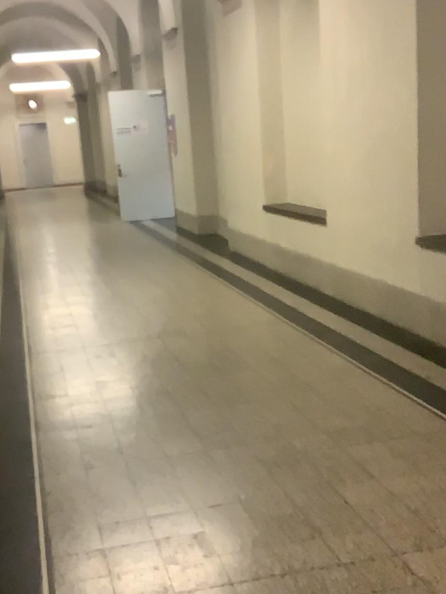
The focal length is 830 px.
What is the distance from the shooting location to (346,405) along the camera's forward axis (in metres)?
4.53

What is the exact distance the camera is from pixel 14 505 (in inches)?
137

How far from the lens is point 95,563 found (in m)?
2.97

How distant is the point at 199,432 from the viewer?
4.22m

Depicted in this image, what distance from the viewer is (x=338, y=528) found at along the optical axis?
3141 millimetres

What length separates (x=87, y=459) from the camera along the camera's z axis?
3.93m

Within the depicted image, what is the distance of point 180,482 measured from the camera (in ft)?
11.9

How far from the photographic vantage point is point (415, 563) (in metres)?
2.88
